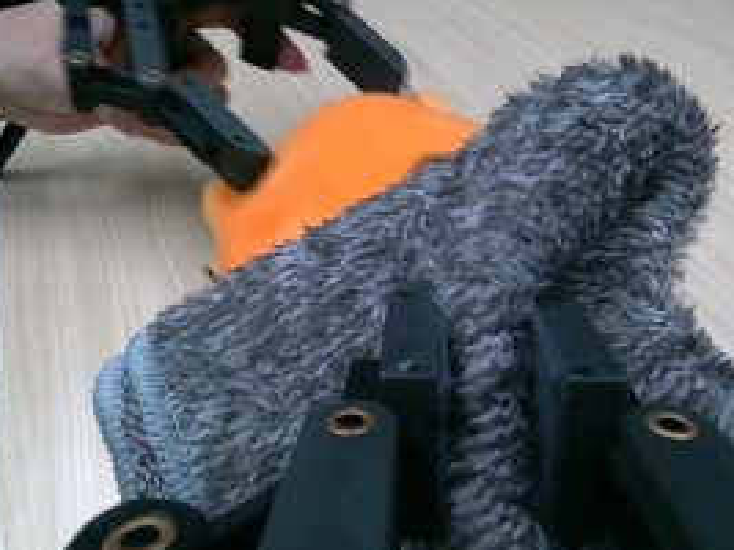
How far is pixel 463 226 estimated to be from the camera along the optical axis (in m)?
0.092

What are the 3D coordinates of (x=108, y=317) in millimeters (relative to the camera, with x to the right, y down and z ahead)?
(-118, 20, 284)

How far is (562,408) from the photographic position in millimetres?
70

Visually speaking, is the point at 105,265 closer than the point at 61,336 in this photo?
No

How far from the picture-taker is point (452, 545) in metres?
0.075

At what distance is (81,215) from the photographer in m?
0.343

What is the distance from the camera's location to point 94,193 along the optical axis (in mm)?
357

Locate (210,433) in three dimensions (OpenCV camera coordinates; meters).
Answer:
(-0.024, 0.025, 0.095)

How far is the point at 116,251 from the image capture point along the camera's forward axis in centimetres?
31.7

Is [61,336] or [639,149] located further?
[61,336]

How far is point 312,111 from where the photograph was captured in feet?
1.334

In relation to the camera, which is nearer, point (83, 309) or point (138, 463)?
point (138, 463)

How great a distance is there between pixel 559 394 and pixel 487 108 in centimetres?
34.7

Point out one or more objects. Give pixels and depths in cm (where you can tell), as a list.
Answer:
- cloth [551,202]: 9.0 cm
- plush [345,160]

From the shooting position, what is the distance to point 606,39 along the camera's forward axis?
17.61 inches

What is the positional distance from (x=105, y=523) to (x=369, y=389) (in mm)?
35

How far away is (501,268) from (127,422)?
0.064m

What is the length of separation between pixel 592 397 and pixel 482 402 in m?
0.016
